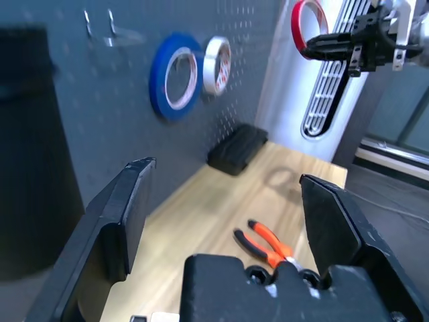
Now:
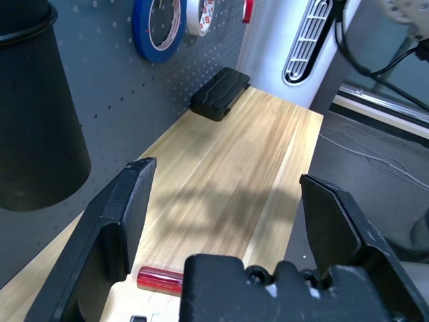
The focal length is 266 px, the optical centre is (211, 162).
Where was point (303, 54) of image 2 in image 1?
[321, 109]
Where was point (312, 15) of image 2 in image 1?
[327, 73]
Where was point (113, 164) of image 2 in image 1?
hidden
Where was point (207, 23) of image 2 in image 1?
[223, 82]
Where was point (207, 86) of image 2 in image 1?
[225, 141]
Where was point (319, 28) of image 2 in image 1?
[335, 85]
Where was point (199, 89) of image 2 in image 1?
[216, 145]
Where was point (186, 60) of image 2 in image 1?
[202, 116]
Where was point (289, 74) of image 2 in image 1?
[308, 129]
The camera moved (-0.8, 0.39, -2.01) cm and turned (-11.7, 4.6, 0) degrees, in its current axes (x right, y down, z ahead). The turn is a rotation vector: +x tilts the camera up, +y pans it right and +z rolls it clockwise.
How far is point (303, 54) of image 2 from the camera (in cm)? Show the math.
In image 1: (321, 109)
Lens distortion: small
Without the rotation = (321, 109) rotated by (11.7, -4.6, 0) degrees = (303, 52)
Parallax in y = 52 − 54 = -2 px, too small to triangulate
Estimated depth ≈ 99.7 cm
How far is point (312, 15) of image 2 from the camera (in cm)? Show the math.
In image 1: (327, 73)
Lens distortion: small
Without the rotation = (327, 73) rotated by (11.7, -4.6, 0) degrees = (312, 11)
Parallax in y = 11 − 15 = -4 px, too small to triangulate
Estimated depth ≈ 87.5 cm
